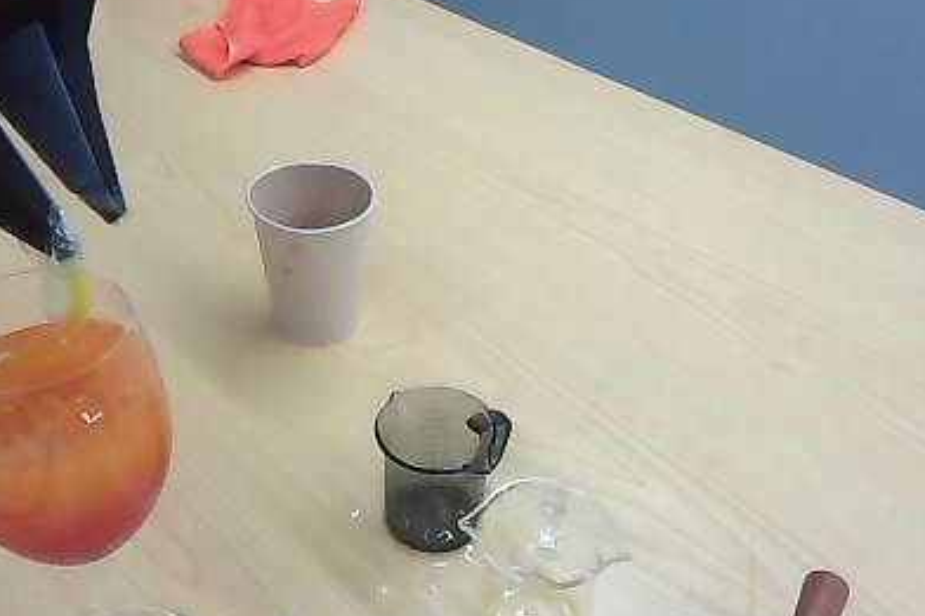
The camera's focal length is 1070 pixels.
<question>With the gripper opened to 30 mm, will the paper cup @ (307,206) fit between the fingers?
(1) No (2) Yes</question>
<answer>(1) No</answer>
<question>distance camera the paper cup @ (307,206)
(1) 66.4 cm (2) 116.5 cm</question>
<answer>(1) 66.4 cm</answer>
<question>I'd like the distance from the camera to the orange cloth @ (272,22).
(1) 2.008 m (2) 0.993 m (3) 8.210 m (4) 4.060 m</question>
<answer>(2) 0.993 m</answer>
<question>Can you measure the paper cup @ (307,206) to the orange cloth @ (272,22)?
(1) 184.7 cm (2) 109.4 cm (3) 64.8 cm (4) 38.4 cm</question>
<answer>(4) 38.4 cm</answer>
